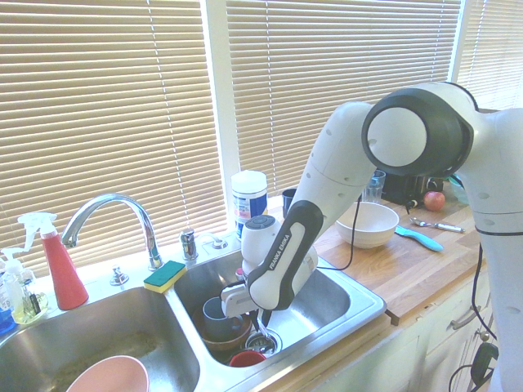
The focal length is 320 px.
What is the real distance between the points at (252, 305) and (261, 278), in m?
0.223
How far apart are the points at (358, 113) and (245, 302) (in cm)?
52.5
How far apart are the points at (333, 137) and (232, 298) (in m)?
0.462
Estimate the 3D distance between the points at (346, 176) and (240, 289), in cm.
41.2
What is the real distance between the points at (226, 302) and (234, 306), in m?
0.026
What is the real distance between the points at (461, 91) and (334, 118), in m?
0.168
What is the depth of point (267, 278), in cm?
60.1
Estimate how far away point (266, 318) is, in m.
0.855
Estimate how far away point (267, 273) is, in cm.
60.1
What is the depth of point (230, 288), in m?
0.768
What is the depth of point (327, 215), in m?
0.536
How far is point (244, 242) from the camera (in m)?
0.712
